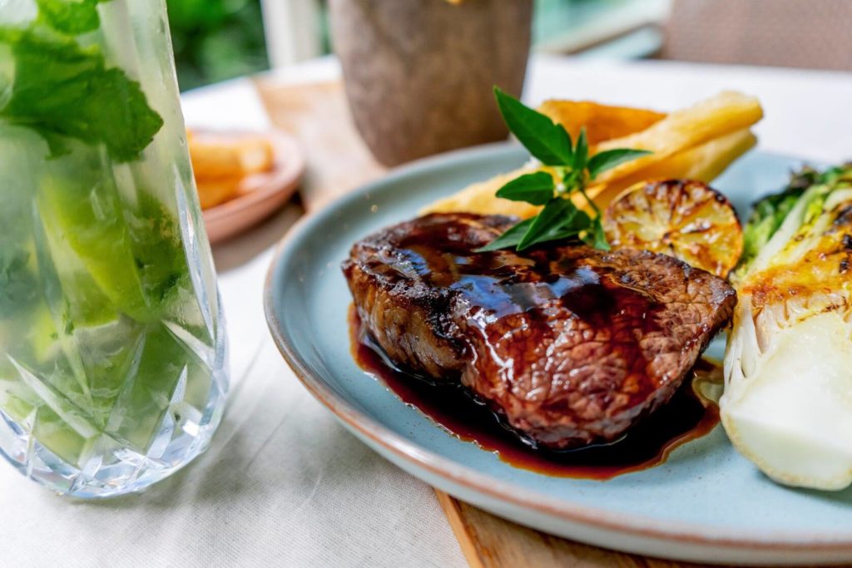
Input: Can you measure the grilled steak located at column 537, row 323 to the green herb leaf located at column 535, row 130? Reply in plain English.
Output: The distance of the grilled steak located at column 537, row 323 from the green herb leaf located at column 535, row 130 is about 8.9 cm.
Input: Ignore everything else; how wide is the green herb leaf located at column 535, row 130? Reply in plain English.
Output: The estimated width of the green herb leaf located at column 535, row 130 is 1.2 cm.
Input: Longest side of the green herb leaf located at column 535, row 130 — how long? Reply in plain English.
Output: Lengthwise, the green herb leaf located at column 535, row 130 comes in at around 3.5 cm.
Input: Measure the thick-cut potato fry located at column 671, row 155 for me, longest side. Reply in plain English.
Output: Measured along its longest side, the thick-cut potato fry located at column 671, row 155 is about 13.3 cm.
Input: How far from the camera would you say the green herb leaf located at column 535, row 130 is? Reply in plain English.
Output: The green herb leaf located at column 535, row 130 appears at a camera distance of 35.2 cm.
